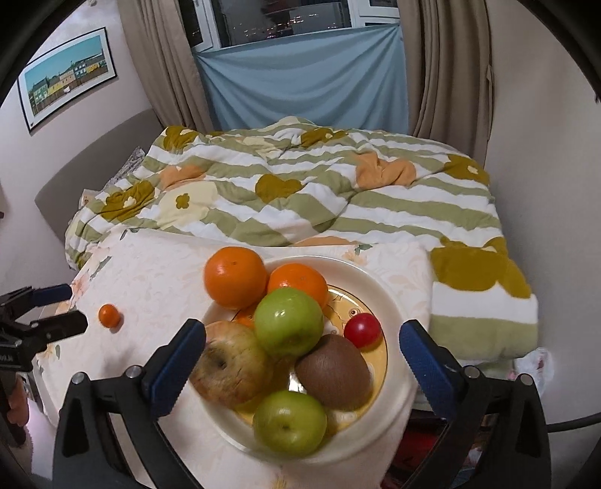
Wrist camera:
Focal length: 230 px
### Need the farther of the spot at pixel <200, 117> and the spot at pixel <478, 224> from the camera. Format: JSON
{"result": "spot at pixel <200, 117>"}

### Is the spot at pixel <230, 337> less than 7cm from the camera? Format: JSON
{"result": false}

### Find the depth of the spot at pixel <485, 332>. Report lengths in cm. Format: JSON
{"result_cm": 27.2}

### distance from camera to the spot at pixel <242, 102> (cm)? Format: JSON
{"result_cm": 127.4}

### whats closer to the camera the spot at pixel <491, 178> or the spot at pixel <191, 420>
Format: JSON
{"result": "spot at pixel <191, 420>"}

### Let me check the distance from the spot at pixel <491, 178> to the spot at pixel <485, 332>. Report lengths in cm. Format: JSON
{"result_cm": 91.1}

